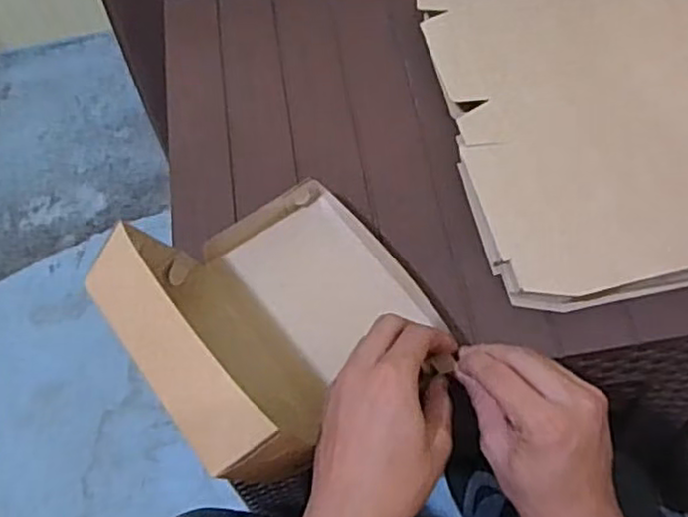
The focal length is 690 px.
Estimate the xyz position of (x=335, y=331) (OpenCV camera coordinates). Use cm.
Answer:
(-0.6, 5.4, 51.3)

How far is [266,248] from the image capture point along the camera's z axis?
21.37 inches

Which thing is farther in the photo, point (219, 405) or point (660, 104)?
point (660, 104)

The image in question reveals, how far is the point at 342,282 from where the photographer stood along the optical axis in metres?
0.526

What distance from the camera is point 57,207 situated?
4.315ft

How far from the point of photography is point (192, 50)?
2.187 ft

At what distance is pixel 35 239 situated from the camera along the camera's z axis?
4.218 feet

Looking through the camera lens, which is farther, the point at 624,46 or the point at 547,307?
the point at 624,46

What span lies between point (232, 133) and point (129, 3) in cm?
30.5

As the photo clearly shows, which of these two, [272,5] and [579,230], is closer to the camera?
[579,230]

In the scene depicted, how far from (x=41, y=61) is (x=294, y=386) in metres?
1.306

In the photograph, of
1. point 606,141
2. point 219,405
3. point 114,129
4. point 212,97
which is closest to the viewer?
point 219,405

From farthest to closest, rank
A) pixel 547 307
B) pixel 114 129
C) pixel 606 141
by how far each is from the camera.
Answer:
pixel 114 129
pixel 606 141
pixel 547 307

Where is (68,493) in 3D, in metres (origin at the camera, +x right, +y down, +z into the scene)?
(-0.426, 0.363, 1.063)

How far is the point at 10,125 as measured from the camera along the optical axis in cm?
142.7

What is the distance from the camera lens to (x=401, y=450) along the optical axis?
1.268 feet

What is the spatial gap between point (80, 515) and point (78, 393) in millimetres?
189

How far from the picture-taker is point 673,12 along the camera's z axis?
0.609m

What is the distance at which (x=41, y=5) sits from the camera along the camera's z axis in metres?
1.455

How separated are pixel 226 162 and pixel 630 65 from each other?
0.358 metres

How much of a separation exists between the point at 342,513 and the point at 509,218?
261 mm

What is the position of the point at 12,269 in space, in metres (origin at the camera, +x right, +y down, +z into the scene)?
(-0.601, 0.021, 1.247)

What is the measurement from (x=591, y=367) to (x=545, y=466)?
0.158 meters
